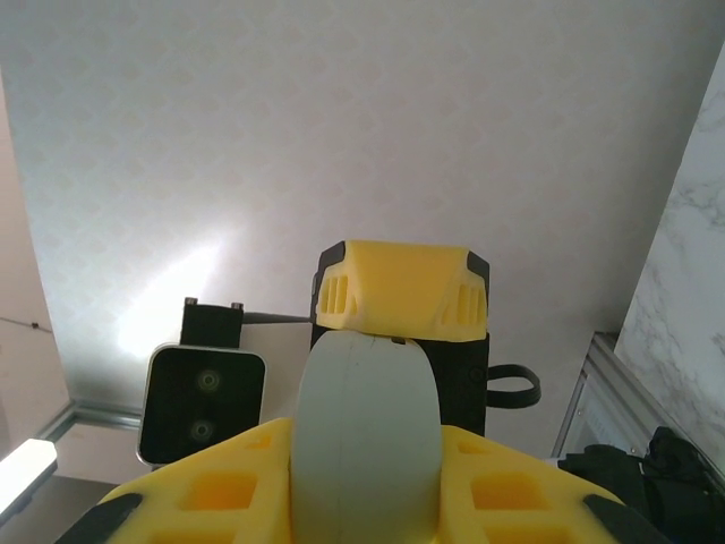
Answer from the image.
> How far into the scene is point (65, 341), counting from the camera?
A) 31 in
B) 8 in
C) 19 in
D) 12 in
A
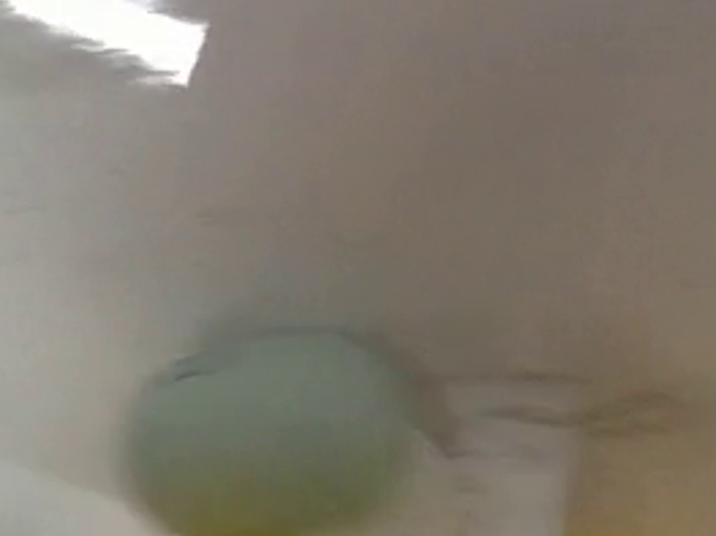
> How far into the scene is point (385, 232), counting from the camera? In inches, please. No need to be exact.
3 in
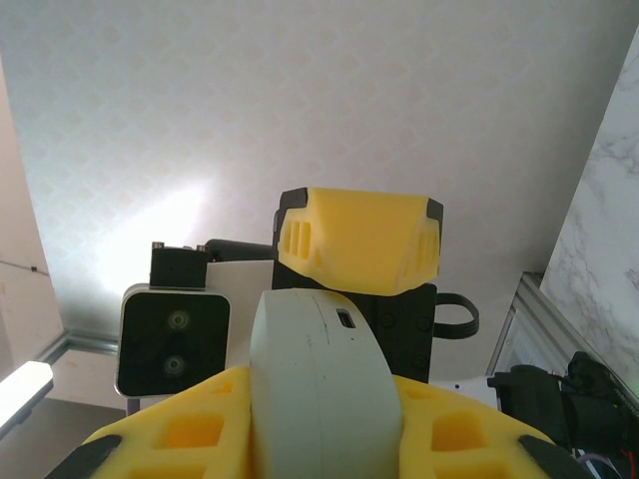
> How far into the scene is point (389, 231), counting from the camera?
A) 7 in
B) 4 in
B
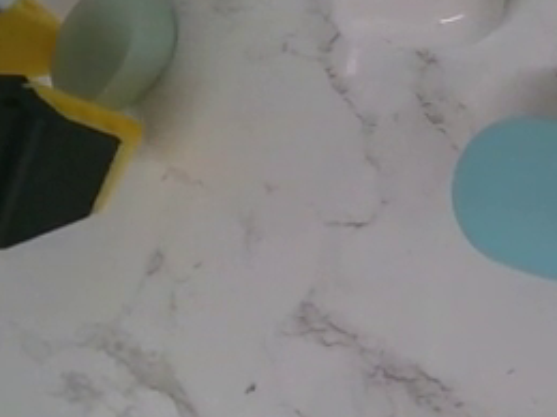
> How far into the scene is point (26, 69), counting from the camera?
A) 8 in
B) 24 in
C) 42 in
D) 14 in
D
